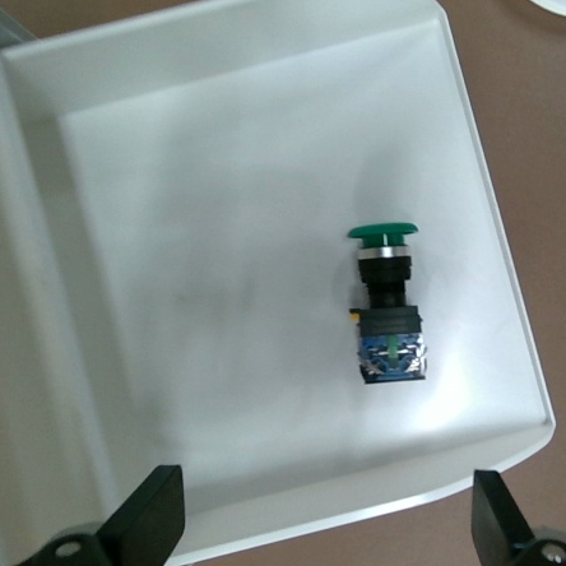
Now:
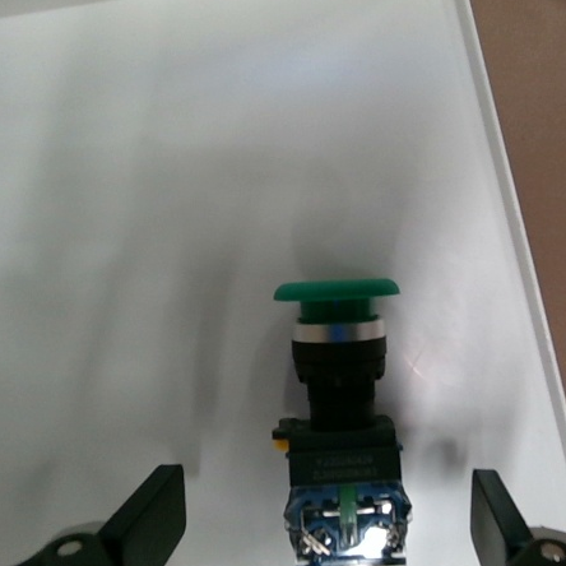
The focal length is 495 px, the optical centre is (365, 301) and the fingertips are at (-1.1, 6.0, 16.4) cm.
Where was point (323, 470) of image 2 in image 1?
[378, 328]
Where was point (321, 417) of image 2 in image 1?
[375, 301]
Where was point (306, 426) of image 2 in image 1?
[367, 307]
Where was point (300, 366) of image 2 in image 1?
[362, 273]
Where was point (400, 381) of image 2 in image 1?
[421, 285]
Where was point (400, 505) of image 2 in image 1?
[421, 347]
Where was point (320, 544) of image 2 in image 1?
[378, 369]
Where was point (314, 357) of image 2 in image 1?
[370, 266]
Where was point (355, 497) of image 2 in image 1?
[396, 343]
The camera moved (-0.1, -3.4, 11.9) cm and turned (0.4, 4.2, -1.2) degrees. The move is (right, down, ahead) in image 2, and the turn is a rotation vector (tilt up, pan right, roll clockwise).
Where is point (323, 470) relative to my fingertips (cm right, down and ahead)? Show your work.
In image 1: (378, 328)
Lens distortion: small
Corrected for the turn = (378, 328) rotated by (-0.4, -4.2, 1.2) degrees = (341, 331)
Parallax in y = 331 - 470 = -139 px
Pixels from centre = 331 - 301 = 30 px
Depth = (focal length * move down - pixels from centre * move ahead) / parallax = (495 * (-3.4) - 30 * 11.9) / (-139) = (-1683 - 357) / (-139) = -2040 / (-139) = 14.7 cm
Right of the camera = (x - centre x) * depth / focal length = (323 - 365) * 14.7 / 495 = -1.2 cm
Down from the camera = (y - centre y) * depth / focal length = (470 - 301) * 14.7 / 495 = 5.0 cm
Offset = (right, down, depth) - fingertips = (-1.2, 5.0, 14.7) - (-1.1, 6.0, 16.4) = (-0.1, -1.0, -1.7) cm
Would the fingertips close on that exact spot? maybe
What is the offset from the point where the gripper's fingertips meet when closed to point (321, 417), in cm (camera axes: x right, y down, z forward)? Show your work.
In image 1: (375, 301)
Lens distortion: small
Corrected for the turn = (375, 301) rotated by (-0.4, -4.2, 1.2) degrees = (339, 304)
Parallax in y = 304 - 417 = -113 px
Pixels from centre = 304 - 301 = 3 px
Depth = (focal length * move down - pixels from centre * move ahead) / parallax = (495 * (-3.4) - 3 * 11.9) / (-113) = (-1683 - 35.7) / (-113) = -1718.7 / (-113) = 15.2 cm
Right of the camera = (x - centre x) * depth / focal length = (321 - 365) * 15.2 / 495 = -1.4 cm
Down from the camera = (y - centre y) * depth / focal length = (417 - 301) * 15.2 / 495 = 3.6 cm
Offset = (right, down, depth) - fingertips = (-1.4, 3.6, 15.2) - (-1.1, 6.0, 16.4) = (-0.3, -2.4, -1.2) cm
Would the fingertips close on that exact spot? no
